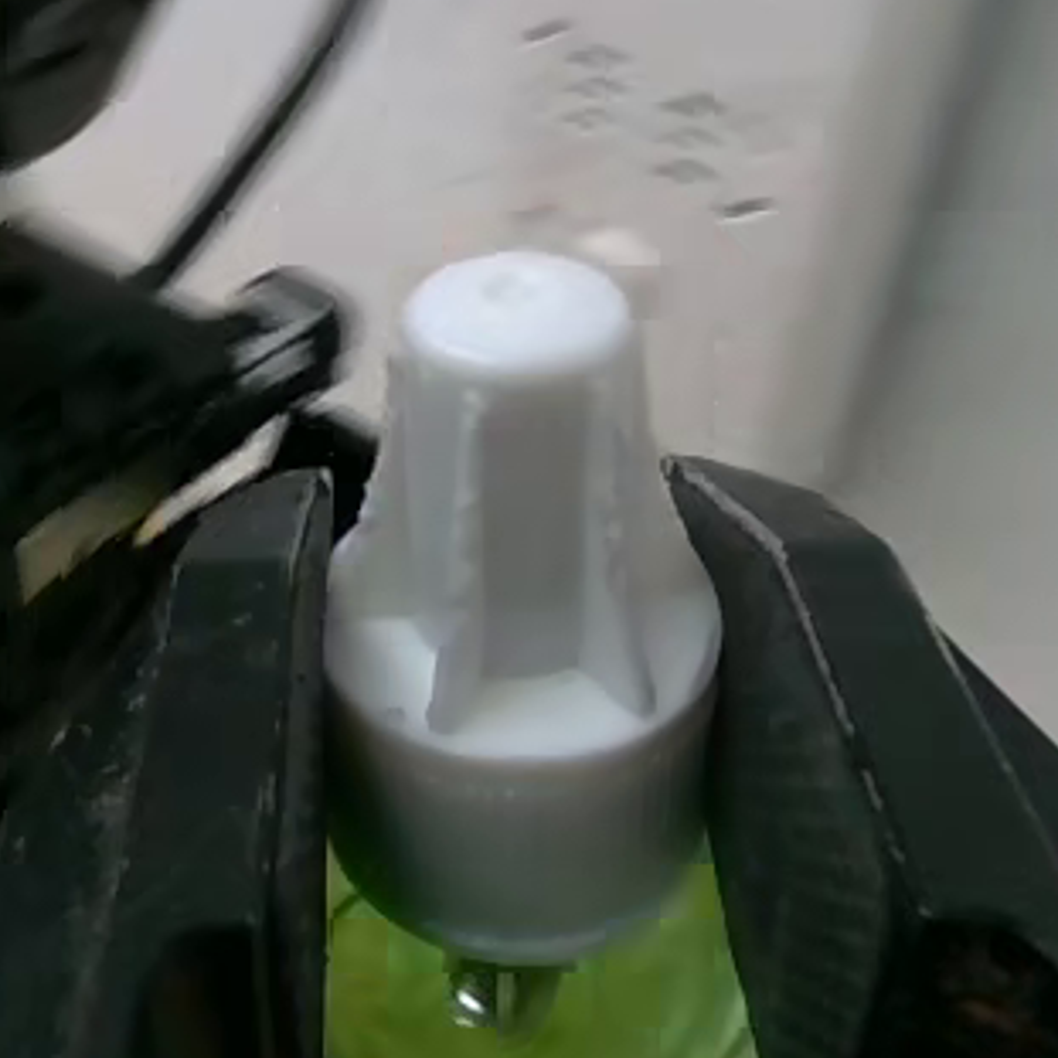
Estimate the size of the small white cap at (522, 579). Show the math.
Physical size ≈ 4.4 cm
Edge pixels: (522, 253), (522, 961)
Apparent size = 961 − 253 = 708 px
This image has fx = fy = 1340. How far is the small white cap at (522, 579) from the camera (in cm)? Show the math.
Distance = focal length × physical size / apparent size = 1340 × 4.4 / 708 = 8.3 cm
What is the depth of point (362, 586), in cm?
8.1
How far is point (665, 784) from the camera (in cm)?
7.7
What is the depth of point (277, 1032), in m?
0.061
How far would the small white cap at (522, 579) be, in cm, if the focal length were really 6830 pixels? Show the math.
Distance = focal length × physical size / apparent size = 6830 × 4.4 / 708 = 42.4 cm
